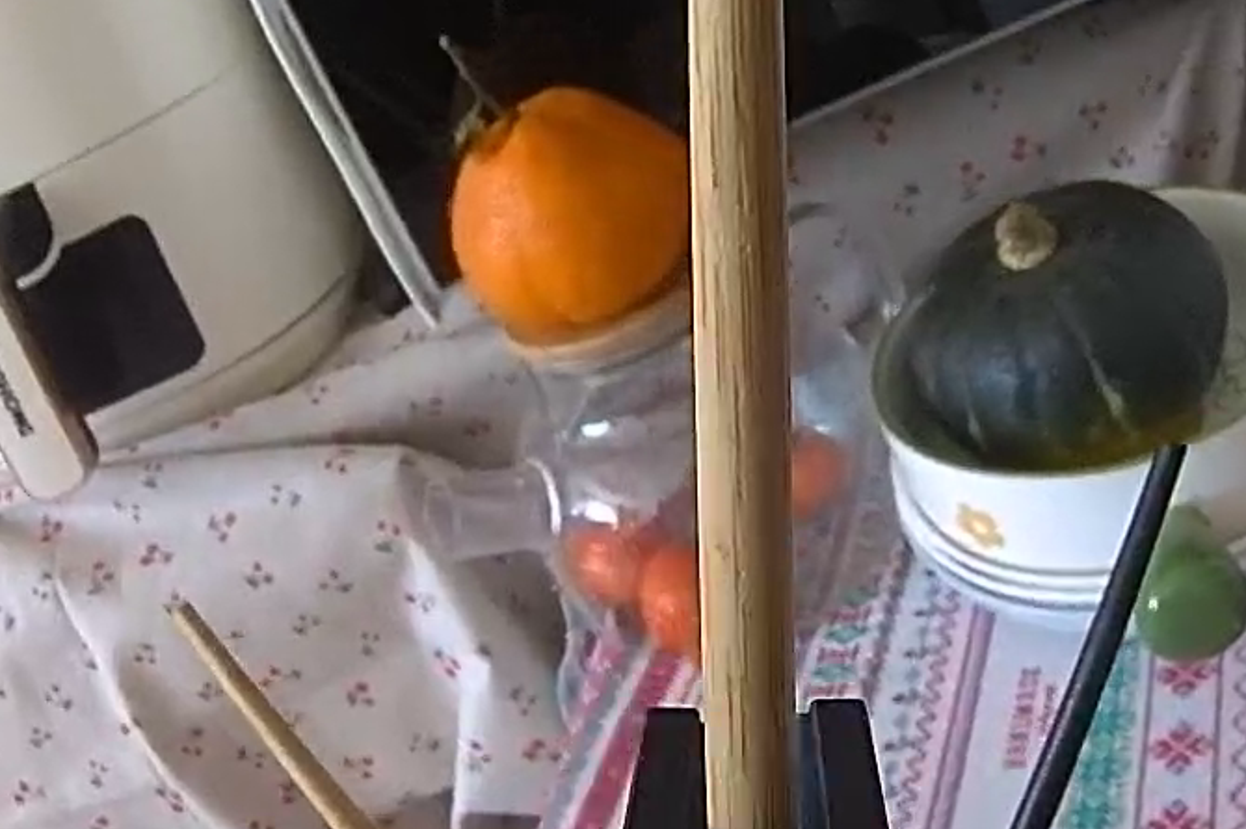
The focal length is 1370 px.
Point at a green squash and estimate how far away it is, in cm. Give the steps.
Pixel: (1066, 341)
Endpoints: (906, 378), (1224, 287)
Span in pixels = √((1224 − 906)² + (378 − 287)²) = 331 px
Actual span ≈ 10.1 cm
Distance = focal length × actual span ÷ span in pixels = 1370 × 10.1 ÷ 331 = 41.8 cm
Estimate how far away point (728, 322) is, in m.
0.100
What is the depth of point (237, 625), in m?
0.549
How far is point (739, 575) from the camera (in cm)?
10.4
